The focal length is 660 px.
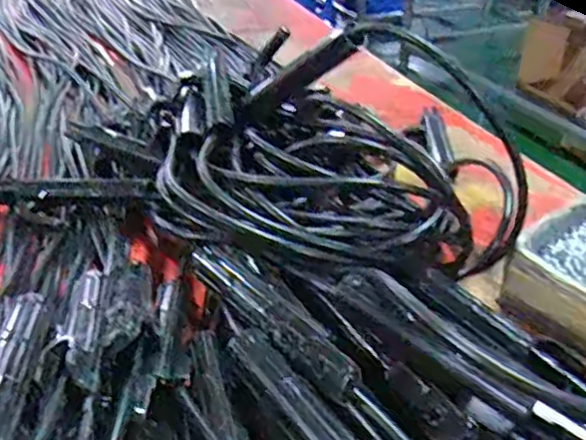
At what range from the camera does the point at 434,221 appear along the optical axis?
1.850ft

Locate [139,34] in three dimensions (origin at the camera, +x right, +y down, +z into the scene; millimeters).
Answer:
(-302, -364, 1297)

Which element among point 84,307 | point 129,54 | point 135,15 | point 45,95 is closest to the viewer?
point 84,307

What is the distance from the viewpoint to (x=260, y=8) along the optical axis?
5.345 feet

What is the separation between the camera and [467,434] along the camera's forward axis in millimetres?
362

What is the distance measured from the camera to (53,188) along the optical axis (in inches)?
28.11

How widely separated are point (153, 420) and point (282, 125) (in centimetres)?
37.5

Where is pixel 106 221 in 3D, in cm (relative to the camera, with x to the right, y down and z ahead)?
(-19.5, 0.2, 68.6)

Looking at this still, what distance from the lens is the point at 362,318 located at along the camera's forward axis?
440 mm

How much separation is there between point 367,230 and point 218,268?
0.14m

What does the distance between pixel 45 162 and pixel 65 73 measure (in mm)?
300

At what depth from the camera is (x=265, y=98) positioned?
0.68 metres

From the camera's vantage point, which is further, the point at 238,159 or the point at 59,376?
the point at 238,159

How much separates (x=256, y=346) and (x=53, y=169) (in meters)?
0.52

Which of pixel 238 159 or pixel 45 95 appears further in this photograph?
pixel 45 95

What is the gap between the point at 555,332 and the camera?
555mm

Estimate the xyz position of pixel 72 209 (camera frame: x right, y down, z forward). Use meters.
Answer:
(-0.239, -0.012, 0.711)

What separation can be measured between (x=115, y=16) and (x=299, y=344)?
3.816 feet

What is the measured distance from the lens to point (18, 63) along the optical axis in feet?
3.92

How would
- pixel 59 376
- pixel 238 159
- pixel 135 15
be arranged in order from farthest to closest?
pixel 135 15, pixel 238 159, pixel 59 376

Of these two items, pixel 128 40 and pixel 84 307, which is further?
pixel 128 40

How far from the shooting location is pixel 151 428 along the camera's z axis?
0.41 metres

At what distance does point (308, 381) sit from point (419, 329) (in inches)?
3.10
